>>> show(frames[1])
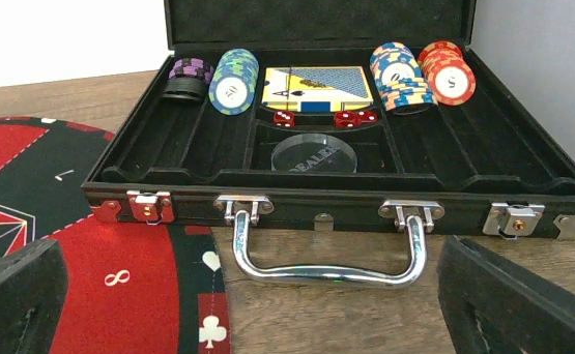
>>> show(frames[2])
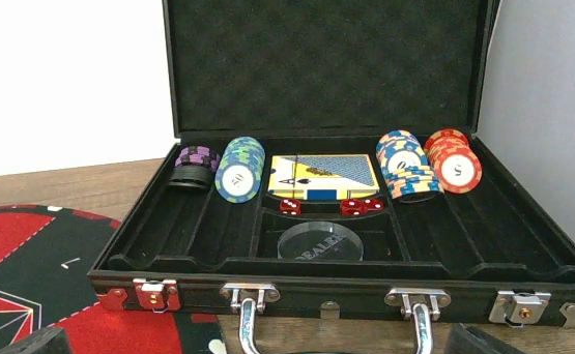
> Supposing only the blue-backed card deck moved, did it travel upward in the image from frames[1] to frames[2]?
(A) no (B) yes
A
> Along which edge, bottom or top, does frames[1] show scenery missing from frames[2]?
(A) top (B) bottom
B
